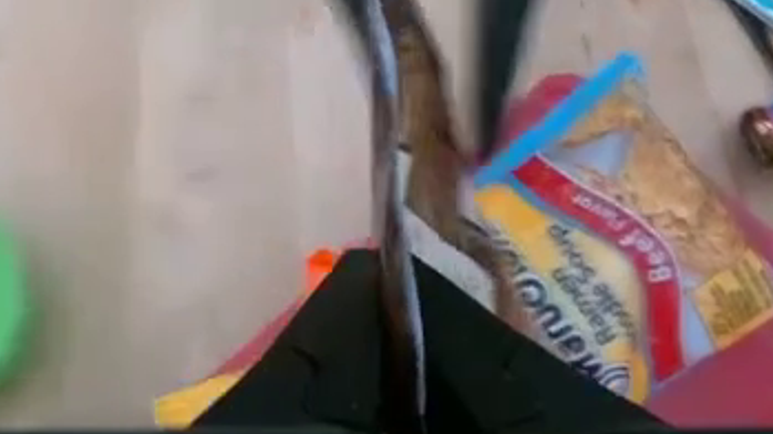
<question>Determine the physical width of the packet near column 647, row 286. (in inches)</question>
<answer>Somewhere near 3.6 inches.</answer>
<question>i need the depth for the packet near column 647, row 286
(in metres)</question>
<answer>Roughly 0.298 metres.</answer>
